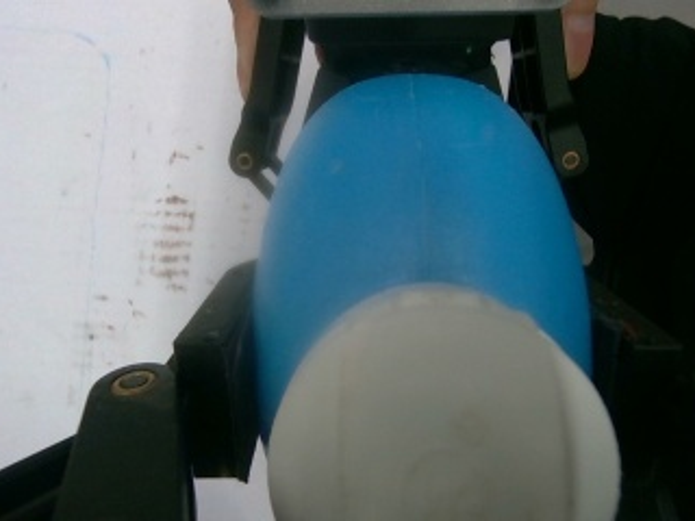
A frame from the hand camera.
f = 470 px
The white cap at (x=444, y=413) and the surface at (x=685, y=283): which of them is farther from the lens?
The surface at (x=685, y=283) is more distant.
